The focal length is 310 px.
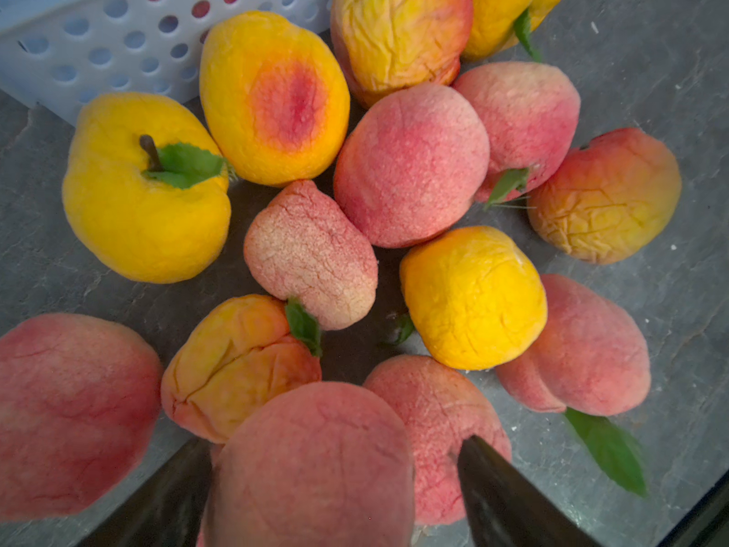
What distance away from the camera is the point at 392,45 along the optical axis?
140 mm

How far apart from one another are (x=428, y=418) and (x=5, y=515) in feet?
0.500

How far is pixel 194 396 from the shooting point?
120 millimetres

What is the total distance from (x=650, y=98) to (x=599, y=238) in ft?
0.528

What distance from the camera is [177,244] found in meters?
0.115

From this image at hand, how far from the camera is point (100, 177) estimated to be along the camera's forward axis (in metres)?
0.101

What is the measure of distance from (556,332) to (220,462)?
0.156m

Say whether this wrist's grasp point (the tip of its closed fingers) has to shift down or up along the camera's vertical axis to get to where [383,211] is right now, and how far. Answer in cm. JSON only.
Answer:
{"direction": "up", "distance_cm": 7.8}

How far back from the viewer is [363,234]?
15.6 cm

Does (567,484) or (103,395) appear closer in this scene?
(103,395)

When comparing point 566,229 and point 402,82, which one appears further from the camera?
point 566,229

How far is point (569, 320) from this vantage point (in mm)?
160

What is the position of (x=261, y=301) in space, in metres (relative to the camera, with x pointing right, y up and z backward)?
(-0.046, -0.011, -0.130)

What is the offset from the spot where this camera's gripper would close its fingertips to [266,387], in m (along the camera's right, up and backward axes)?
(-0.030, 0.008, -0.026)

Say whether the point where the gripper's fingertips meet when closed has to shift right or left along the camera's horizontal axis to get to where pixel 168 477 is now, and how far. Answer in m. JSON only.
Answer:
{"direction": "left", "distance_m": 0.039}

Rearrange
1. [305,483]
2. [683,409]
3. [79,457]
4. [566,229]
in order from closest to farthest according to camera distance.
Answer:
[305,483]
[79,457]
[566,229]
[683,409]

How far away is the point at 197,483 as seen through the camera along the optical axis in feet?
0.264

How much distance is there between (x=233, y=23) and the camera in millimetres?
116

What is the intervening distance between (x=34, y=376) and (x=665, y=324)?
374 mm

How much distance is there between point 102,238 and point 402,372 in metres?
0.134

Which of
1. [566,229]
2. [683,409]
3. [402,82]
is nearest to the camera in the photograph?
[402,82]

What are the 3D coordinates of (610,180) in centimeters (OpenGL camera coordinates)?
(12.3, 4.4, -17.0)

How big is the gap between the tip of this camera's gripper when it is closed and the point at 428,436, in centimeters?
4.8

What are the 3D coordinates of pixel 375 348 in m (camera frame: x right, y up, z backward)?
(0.006, -0.043, -0.191)

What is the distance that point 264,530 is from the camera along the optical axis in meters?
0.073

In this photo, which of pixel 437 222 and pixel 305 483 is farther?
pixel 437 222

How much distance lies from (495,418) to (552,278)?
0.081 metres
